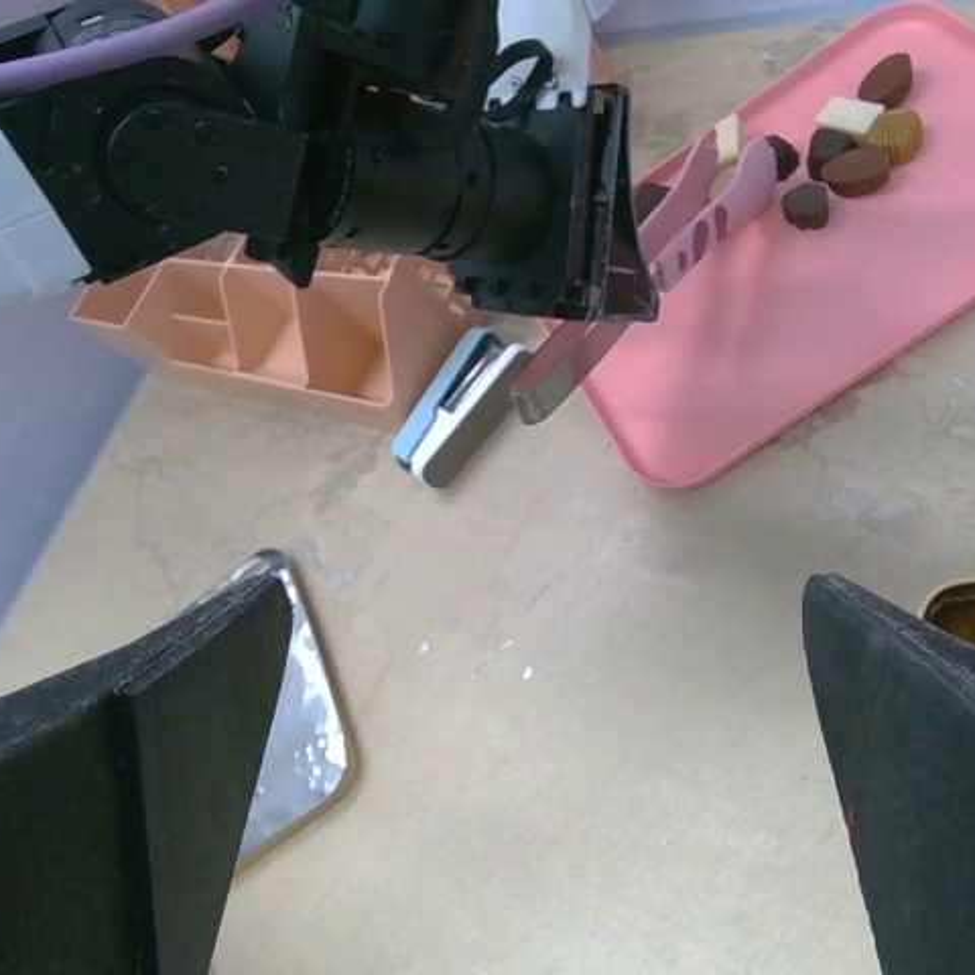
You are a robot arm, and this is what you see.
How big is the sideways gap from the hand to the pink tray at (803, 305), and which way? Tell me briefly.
Probably 14.0 cm to the right.
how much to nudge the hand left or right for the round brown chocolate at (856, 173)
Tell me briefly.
It comes to 17.1 cm to the right.
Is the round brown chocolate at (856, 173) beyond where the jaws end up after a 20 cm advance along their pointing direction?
yep
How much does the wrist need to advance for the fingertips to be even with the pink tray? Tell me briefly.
Close to 30.7 cm.
